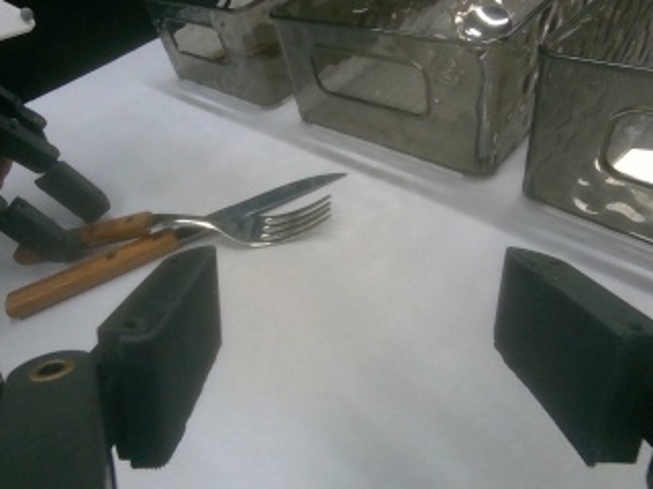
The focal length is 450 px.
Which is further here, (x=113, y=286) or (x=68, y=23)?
(x=68, y=23)

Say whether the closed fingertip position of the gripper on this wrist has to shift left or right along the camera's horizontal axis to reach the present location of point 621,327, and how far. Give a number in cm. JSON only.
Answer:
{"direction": "right", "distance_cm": 3.9}

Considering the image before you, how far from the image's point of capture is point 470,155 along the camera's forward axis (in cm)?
23.7

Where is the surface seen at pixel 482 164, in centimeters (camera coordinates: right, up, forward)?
(8.3, 4.3, 23.7)

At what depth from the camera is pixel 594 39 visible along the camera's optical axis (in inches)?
8.21

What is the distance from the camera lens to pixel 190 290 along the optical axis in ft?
0.263

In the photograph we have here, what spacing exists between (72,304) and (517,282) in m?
0.232

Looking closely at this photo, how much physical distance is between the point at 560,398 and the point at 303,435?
11.0cm

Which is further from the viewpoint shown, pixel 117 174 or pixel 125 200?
pixel 117 174

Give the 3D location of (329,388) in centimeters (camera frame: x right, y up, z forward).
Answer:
(0.1, -5.8, 17.9)

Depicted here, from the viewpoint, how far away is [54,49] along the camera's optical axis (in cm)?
99.4

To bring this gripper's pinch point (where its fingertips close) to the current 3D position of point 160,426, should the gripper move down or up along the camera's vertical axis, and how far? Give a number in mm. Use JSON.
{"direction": "down", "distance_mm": 22}

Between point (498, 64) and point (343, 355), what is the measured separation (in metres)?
0.146

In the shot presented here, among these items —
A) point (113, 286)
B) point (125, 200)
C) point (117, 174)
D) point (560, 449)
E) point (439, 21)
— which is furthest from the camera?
point (439, 21)

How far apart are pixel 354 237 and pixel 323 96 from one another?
0.109 meters

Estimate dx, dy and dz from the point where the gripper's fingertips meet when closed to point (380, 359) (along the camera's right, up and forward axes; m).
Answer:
(0.016, -0.041, 0.070)

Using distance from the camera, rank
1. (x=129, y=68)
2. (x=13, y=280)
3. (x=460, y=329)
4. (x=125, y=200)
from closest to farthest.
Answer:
(x=460, y=329), (x=13, y=280), (x=125, y=200), (x=129, y=68)

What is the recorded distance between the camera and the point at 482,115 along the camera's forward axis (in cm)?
21.8

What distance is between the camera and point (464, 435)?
0.157m

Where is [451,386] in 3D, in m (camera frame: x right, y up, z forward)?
(0.048, -0.054, 0.170)

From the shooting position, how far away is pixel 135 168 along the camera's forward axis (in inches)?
12.90

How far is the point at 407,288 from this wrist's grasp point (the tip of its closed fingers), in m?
0.099

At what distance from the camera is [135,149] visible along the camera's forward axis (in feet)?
1.140

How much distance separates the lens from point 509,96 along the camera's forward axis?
0.218 meters

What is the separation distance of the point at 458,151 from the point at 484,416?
0.139 m

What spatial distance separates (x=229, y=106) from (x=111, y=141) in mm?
103

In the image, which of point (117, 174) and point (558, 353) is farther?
point (117, 174)
